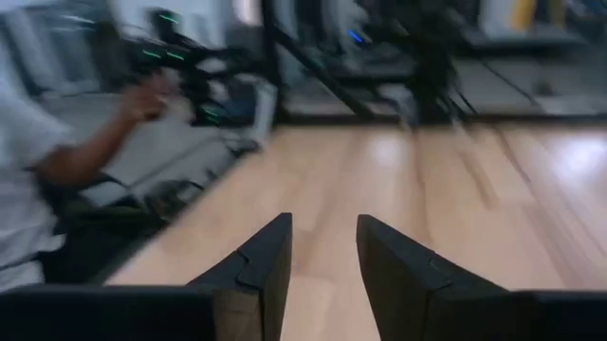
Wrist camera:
Operator: Compute the depth of the surface at (465, 124) in camera coordinates.
Robot: In this image, the depth of the surface at (465, 124) is roughly 69.3 cm.
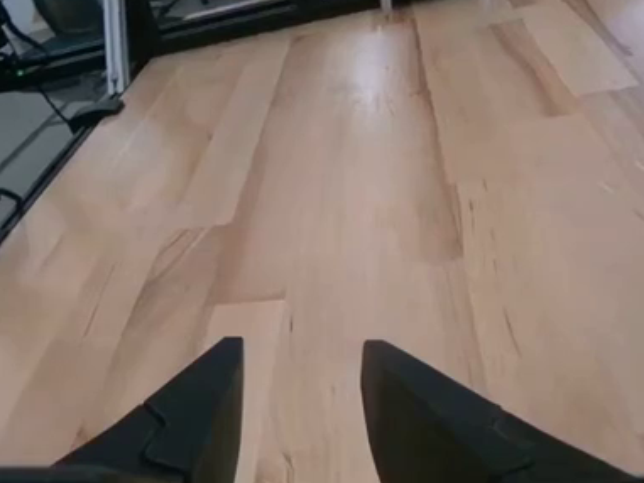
Operator: Compute the depth of the surface at (347, 336) in camera coordinates.
Robot: In this image, the depth of the surface at (347, 336) is roughly 26.7 cm.
